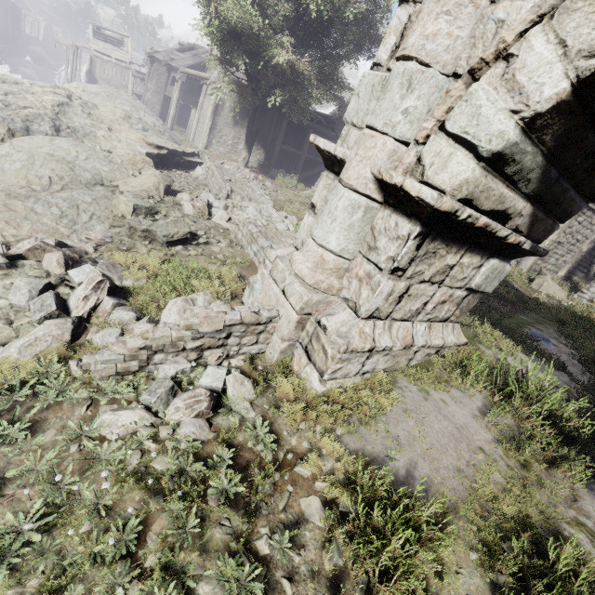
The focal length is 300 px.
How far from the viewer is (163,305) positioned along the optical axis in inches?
187

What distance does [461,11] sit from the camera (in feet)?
8.52

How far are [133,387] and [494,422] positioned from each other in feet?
14.4

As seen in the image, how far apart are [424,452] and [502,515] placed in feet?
2.68

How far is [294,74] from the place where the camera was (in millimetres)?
14969

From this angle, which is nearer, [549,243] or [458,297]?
[458,297]

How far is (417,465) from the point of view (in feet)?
10.5

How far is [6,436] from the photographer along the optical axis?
264cm

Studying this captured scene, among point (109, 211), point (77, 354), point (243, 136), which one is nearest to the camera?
point (77, 354)

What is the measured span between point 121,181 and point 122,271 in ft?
17.0

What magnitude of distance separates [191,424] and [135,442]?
1.73 feet

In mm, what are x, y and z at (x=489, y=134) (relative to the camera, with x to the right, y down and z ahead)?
(1608, -1367, 2492)

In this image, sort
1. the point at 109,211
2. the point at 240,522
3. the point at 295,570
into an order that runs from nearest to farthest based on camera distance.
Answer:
the point at 295,570 → the point at 240,522 → the point at 109,211

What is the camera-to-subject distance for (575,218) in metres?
11.1

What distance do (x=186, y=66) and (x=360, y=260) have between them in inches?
1491

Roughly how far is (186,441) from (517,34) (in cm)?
446

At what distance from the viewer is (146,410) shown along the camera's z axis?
3049 millimetres

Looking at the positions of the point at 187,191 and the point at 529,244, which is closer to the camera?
the point at 529,244

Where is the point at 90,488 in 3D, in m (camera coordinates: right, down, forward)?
(-1.69, 1.56, 2.42)

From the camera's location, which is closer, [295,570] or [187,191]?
[295,570]

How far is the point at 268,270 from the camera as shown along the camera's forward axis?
4781 mm

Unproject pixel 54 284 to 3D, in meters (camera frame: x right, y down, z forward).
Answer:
(-3.76, -0.21, 4.60)

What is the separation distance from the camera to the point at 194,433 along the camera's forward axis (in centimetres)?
292
